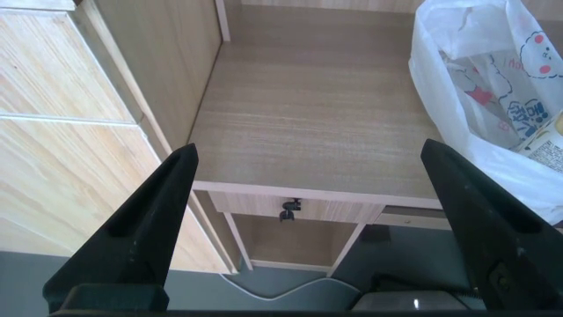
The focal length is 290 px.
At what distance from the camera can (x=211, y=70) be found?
527 millimetres

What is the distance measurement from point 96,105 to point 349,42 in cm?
48.4

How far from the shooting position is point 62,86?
27.9 cm

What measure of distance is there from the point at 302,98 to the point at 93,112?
0.311m

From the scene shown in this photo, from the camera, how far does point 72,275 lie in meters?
0.070

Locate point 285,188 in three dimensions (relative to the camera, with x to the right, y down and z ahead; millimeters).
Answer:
(8, 35, 399)

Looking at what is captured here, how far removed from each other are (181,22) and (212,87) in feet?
0.446

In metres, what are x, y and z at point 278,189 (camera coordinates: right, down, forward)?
(-0.002, 0.037, 0.401)

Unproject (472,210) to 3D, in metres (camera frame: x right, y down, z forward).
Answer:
(0.063, 0.015, 0.094)

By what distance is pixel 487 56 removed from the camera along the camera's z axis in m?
0.494

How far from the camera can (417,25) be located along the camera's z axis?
431 mm

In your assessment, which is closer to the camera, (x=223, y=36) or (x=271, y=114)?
(x=271, y=114)

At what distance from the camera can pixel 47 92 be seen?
0.946 feet

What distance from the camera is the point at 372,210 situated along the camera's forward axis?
18.72 inches

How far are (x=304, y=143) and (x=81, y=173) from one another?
1.109 feet

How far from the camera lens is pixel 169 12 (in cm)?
34.9

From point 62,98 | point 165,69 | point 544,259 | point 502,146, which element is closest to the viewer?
point 544,259

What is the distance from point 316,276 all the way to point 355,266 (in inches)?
5.81

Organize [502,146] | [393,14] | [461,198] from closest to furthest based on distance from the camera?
[461,198] → [502,146] → [393,14]

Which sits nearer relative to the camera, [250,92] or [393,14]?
[250,92]

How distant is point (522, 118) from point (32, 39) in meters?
0.604

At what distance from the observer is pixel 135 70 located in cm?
28.7

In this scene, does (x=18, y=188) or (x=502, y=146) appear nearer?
(x=502, y=146)
